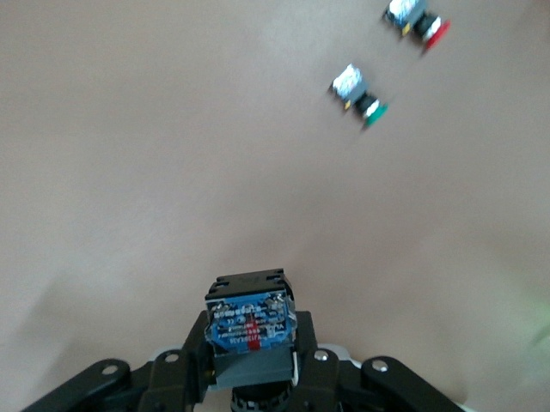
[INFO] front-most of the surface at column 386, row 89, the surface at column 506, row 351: the surface at column 386, row 89
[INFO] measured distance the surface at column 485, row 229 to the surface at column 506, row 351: 9.2 inches
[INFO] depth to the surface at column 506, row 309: 21.6 inches
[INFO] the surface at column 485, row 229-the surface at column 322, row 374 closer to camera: the surface at column 322, row 374
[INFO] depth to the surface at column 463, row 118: 18.5 inches
